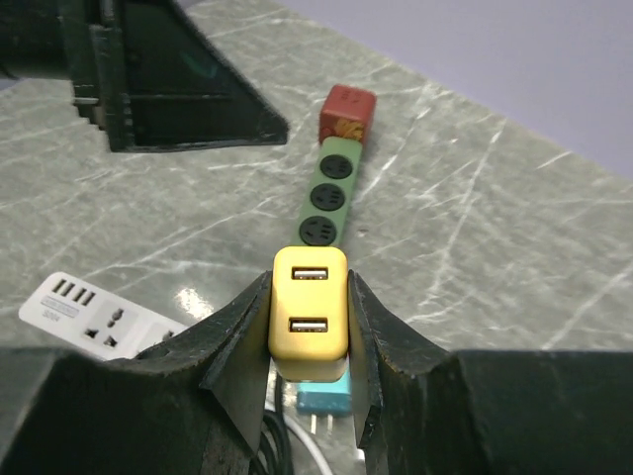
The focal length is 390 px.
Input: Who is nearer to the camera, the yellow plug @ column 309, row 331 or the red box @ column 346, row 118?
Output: yellow plug
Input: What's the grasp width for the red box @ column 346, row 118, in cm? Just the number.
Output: 6
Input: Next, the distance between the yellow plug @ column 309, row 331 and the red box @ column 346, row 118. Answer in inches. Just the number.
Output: 14
